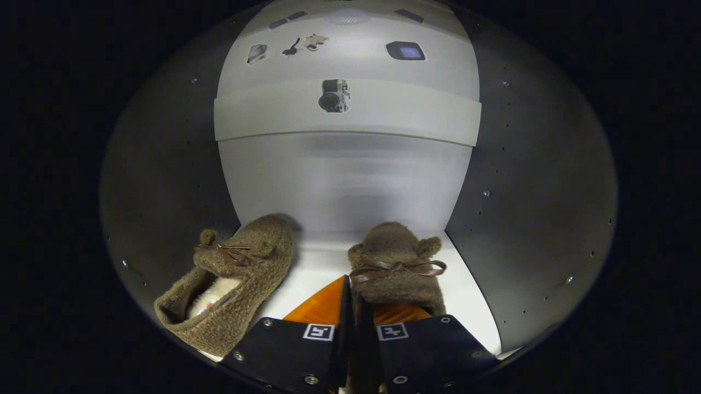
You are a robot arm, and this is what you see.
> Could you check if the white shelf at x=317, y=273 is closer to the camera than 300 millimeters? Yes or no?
Yes
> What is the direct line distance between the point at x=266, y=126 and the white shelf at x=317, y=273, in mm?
215 millimeters
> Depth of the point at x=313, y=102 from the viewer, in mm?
175 millimeters
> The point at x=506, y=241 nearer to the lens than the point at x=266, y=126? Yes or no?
Yes
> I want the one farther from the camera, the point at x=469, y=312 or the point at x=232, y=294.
The point at x=469, y=312
